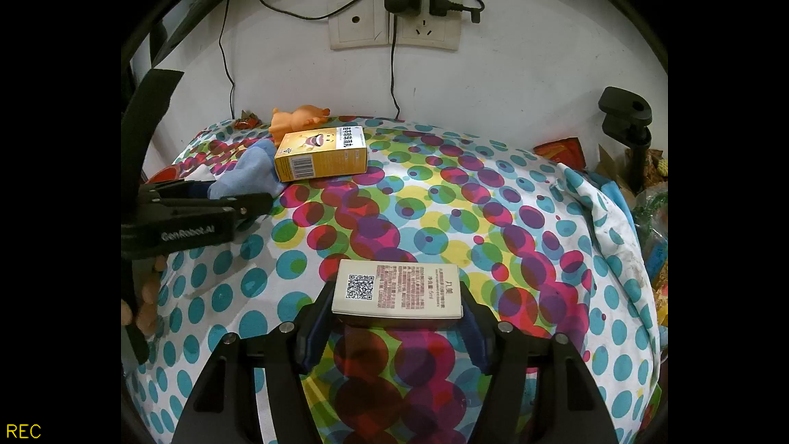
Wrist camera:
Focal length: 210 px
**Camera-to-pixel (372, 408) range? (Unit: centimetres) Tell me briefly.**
8cm, roughly.

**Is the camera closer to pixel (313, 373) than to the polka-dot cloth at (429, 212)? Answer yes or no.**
Yes.

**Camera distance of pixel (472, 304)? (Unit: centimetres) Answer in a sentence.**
The depth is 9cm.

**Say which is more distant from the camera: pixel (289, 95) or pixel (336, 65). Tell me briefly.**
Pixel (289, 95).

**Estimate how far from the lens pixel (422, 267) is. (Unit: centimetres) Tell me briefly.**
Close to 10cm.

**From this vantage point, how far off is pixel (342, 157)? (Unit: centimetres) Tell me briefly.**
Maybe 18cm.

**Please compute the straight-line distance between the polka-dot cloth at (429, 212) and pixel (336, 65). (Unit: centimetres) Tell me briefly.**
Close to 25cm.

